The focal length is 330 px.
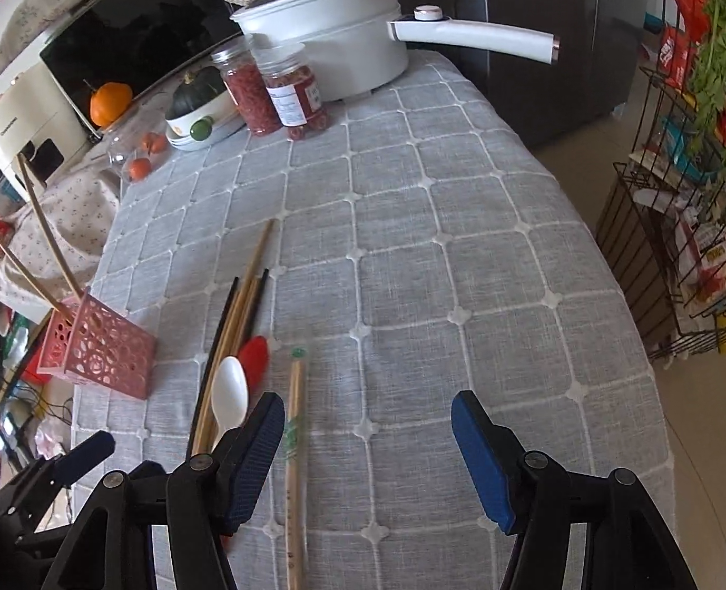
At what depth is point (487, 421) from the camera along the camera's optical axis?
90 millimetres

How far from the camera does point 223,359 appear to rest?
0.794 feet

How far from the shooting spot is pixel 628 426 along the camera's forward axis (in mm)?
148

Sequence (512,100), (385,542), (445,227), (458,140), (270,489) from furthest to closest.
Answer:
(512,100) → (458,140) → (445,227) → (270,489) → (385,542)

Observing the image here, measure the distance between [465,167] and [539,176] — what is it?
75 millimetres

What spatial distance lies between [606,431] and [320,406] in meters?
0.20

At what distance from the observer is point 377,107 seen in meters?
0.37

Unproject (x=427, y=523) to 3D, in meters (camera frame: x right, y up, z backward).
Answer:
(0.038, -0.136, -0.157)

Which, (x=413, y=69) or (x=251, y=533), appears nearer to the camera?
(x=251, y=533)

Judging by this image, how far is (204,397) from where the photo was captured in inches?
9.05

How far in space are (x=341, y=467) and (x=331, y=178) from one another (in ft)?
0.88

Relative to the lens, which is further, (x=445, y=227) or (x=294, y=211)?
(x=294, y=211)

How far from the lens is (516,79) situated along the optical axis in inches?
17.97

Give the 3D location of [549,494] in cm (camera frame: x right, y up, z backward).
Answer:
(4.4, -4.6, -5.6)

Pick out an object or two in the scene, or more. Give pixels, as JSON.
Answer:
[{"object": "wire rack", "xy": [705, 180]}, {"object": "white pot", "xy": [335, 32]}]

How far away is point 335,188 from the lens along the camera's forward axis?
12.32 inches

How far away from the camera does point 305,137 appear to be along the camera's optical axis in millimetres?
368

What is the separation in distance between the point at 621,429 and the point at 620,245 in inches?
16.00
